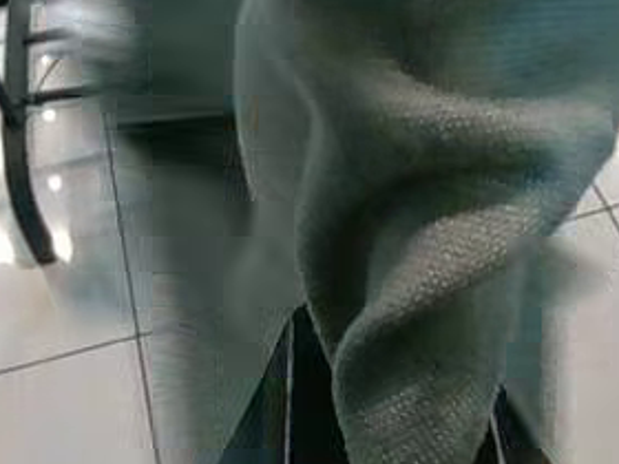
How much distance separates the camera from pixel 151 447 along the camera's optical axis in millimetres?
884

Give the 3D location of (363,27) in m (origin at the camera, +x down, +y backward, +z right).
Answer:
(-0.016, -0.071, 0.004)

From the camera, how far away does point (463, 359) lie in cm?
7.0

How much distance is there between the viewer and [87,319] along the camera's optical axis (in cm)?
97.3

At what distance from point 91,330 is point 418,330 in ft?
3.060

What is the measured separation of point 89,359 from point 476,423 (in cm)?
91.6

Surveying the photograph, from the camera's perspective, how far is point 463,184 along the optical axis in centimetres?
7.0

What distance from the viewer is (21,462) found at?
890 millimetres

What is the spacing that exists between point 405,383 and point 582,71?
3.0 centimetres

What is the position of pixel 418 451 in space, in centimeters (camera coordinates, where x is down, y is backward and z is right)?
(1.6, -6.8, 0.8)

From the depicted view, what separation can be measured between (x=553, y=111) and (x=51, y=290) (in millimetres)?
979

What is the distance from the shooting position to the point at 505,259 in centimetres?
6.9

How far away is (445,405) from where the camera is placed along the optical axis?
2.71 inches

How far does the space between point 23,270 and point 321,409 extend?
1002 millimetres

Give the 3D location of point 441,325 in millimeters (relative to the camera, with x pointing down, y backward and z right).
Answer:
(7, -69, 10)

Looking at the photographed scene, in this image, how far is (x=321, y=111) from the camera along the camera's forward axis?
0.074 metres

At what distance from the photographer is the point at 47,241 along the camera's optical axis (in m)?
1.010
